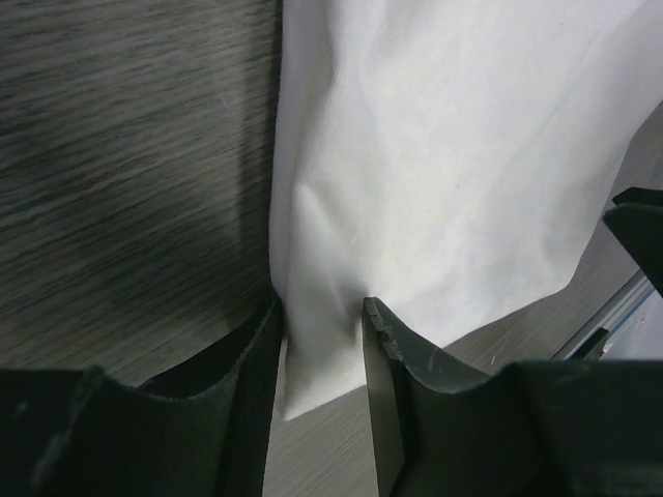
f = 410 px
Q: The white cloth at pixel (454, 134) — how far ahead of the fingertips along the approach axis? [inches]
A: 2.0 in
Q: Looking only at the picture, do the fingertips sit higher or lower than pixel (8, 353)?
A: Higher
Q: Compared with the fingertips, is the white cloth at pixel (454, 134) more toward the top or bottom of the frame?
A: Top
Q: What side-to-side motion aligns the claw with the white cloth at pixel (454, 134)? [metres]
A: Right: 0.050 m
